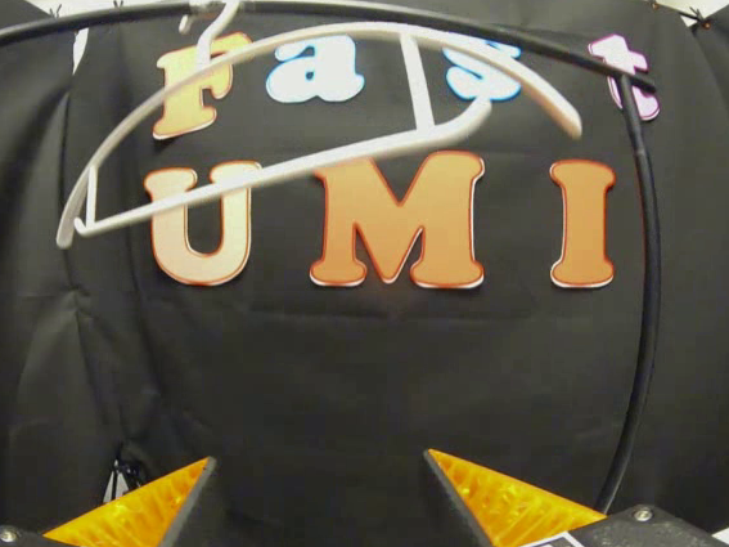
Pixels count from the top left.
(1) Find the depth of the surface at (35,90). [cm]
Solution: 84.1 centimetres from the camera.
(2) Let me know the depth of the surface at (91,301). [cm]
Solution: Somewhere near 94.6 centimetres.
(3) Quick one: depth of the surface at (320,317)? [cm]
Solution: Roughly 87.0 centimetres.
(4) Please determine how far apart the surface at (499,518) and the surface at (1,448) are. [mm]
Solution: ~1149 millimetres
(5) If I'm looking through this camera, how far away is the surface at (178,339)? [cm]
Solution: About 92.3 centimetres from the camera.
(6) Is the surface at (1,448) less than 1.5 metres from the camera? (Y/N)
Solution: Y
